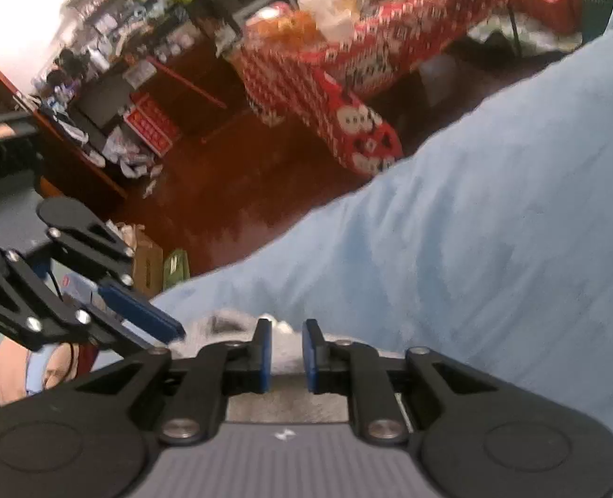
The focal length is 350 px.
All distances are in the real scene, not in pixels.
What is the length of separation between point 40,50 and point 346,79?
111.07 inches

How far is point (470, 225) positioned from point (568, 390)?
0.556 feet

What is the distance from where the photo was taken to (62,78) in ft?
6.421

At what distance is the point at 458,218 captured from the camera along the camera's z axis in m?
0.306

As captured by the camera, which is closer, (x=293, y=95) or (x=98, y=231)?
(x=98, y=231)

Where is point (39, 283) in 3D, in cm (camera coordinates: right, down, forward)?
(-13.8, 1.8, 14.3)

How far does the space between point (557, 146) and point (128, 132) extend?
282.6cm

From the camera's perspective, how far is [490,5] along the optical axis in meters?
0.853

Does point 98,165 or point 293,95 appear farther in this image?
point 98,165

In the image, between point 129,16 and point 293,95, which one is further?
point 129,16

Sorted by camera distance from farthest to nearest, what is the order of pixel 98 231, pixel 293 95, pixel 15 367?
1. pixel 293 95
2. pixel 15 367
3. pixel 98 231

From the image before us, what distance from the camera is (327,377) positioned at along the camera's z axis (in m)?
0.087

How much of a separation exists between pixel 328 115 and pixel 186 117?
71.00 inches

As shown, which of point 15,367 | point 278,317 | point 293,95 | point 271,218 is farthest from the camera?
point 271,218

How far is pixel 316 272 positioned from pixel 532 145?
278 millimetres

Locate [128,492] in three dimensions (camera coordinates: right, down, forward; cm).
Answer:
(-2.7, 3.9, 4.0)

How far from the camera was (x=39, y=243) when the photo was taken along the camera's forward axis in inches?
6.39

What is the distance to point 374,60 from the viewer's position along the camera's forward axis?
2.978ft

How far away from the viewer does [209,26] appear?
2151 mm

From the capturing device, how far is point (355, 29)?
0.842m

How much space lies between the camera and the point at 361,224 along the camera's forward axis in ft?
1.261

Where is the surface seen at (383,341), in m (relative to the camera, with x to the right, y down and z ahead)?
(0.059, 0.070, 0.256)

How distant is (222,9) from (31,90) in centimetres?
175.8
